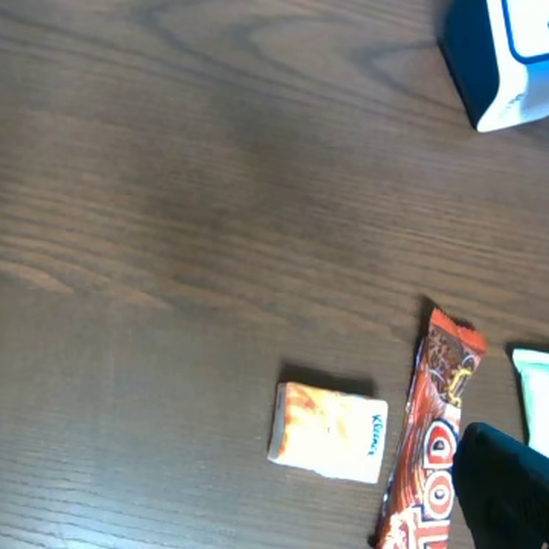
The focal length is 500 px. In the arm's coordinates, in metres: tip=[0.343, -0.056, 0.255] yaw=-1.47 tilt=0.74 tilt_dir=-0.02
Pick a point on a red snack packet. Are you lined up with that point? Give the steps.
Red snack packet: at (417, 510)
Spot straight below the gripper: (171, 424)
Offset right in the picture ≈ 0.165 m
Offset up in the picture ≈ -0.053 m
Picture right, in the arm's axes = (cos(yaw), sin(yaw)) = (cos(-1.47), sin(-1.47)) = (0.101, -0.995)
Picture up, in the arm's axes = (-sin(yaw), cos(yaw)) = (0.995, 0.101)
Move = offset right × picture right + offset up × picture up = 0.165 × (0.101, -0.995) + (-0.053) × (0.995, 0.101) = (-0.036, -0.170) m
New position = tip + move = (0.343, -0.056) + (-0.036, -0.170) = (0.307, -0.226) m
Distance to move = √((-0.036)² + (-0.170)²) = 0.174 m
Lined up (within 0.02 m)? 0.174 ≥ 0.02, so no
